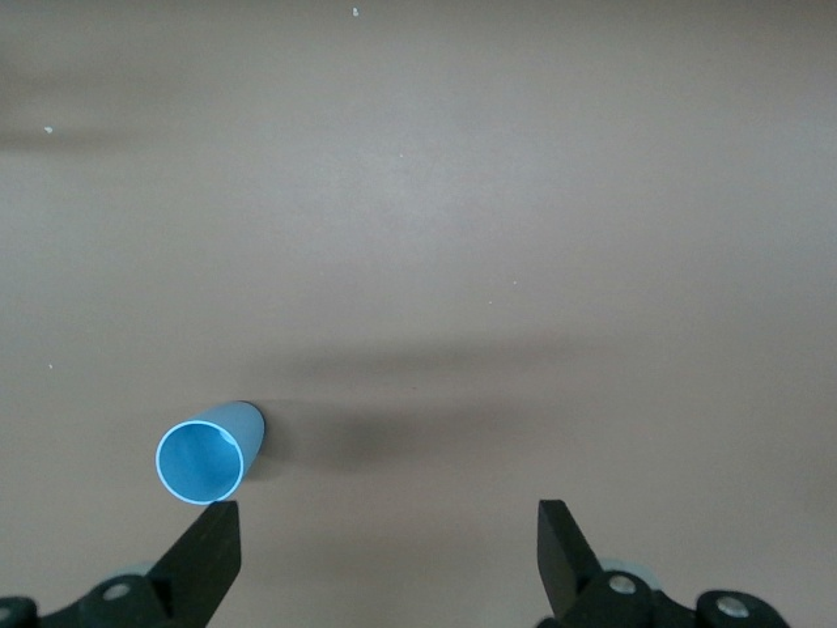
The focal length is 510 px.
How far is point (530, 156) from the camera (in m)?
0.516
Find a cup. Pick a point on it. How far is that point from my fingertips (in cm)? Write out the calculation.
Where the fingertips would meet: at (390, 511), depth ~ 16.4 cm
Cup: at (207, 452), depth ~ 52.1 cm
Ahead = object depth - fingertip depth = 52.1 - 16.4 = 35.7 cm
Right of the fingertips ~ -21.2 cm
Down from the fingertips ~ 7.4 cm
Distance = sqrt(ahead**2 + right**2 + down**2) = sqrt(35.7**2 + (-21.2)**2 + 7.4**2) = 42.2 cm
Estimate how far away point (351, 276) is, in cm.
53.3
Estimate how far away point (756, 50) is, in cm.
50.2
